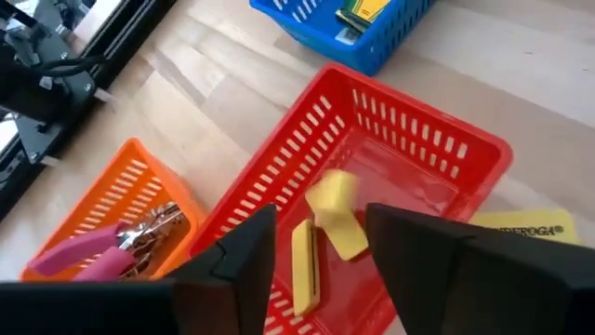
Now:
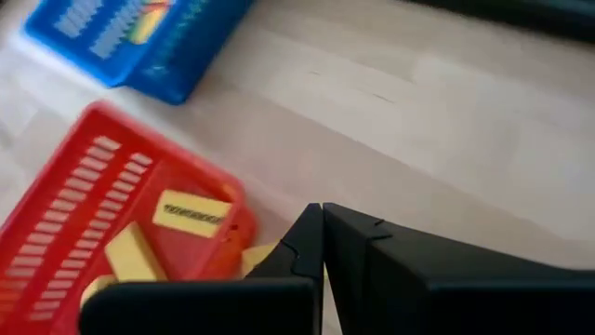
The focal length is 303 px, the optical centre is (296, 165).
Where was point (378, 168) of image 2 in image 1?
out of view
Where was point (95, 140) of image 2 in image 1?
[320, 99]
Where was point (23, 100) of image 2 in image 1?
[210, 65]
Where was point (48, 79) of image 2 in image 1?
[232, 48]
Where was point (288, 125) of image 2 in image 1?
[490, 100]
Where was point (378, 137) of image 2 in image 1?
out of view
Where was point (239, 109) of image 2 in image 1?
[432, 82]
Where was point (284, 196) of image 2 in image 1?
hidden
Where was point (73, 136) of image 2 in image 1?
[307, 93]
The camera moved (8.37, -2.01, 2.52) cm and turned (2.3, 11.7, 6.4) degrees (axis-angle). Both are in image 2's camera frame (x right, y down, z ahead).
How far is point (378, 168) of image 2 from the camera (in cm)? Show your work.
Match in image 1: out of view, so can't triangulate
Depth: about 16.9 cm
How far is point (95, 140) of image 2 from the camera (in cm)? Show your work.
Match in image 1: (320, 99)
Lens distortion: small
Corrected for the turn = (320, 99) rotated by (-2.3, -11.7, -6.4) degrees = (251, 112)
Shift in x = 251 - 95 = 156 px
Pixels from centre = 251 - 296 = -45 px
Depth = (focal length * move right - pixels from centre * move ahead) / shift = (303 * 8.37 - (-45) * 2.52) / 156 = (2536.11 - (-113.4)) / 156 = 2649.51 / 156 = 17.0 cm
